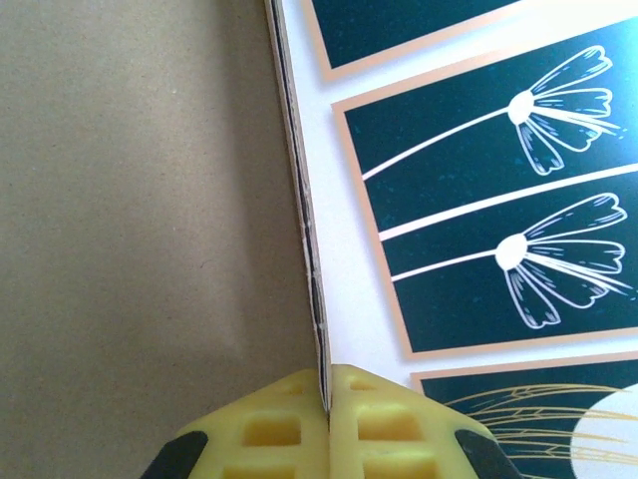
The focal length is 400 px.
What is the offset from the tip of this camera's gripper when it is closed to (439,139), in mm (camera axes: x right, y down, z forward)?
(120, -140, 306)

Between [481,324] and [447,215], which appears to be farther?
[481,324]

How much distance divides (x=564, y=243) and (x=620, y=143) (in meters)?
0.11

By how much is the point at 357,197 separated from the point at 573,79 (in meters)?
0.23

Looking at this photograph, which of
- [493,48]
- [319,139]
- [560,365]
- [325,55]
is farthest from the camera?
[560,365]

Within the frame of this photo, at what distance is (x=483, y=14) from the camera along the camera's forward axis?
0.35 metres

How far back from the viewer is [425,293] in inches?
18.40

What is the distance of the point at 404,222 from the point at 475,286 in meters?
0.11

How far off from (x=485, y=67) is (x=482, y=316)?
0.27 metres

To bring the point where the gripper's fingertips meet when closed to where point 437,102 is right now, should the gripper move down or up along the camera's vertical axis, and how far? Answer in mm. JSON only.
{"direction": "up", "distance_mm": 173}

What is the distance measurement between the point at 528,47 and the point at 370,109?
151 mm

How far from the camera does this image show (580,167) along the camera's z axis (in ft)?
1.24

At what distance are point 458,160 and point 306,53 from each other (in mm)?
188

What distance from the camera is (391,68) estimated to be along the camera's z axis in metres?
0.38

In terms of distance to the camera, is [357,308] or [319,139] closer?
[319,139]

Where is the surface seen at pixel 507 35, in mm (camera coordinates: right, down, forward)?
(171, -188, 352)

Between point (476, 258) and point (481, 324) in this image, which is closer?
point (476, 258)

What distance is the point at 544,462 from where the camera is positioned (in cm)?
52.1

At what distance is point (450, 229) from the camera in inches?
16.98

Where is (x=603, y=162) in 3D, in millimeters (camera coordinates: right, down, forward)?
(272, -78, 372)

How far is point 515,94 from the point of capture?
36.8 cm

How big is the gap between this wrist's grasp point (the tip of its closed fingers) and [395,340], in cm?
42.8

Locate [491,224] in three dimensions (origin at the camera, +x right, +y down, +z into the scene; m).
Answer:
(0.185, -0.021, 0.418)

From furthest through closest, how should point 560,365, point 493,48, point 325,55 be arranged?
point 560,365 > point 325,55 > point 493,48

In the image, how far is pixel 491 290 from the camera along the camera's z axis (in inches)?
17.60

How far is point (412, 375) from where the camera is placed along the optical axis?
515 millimetres
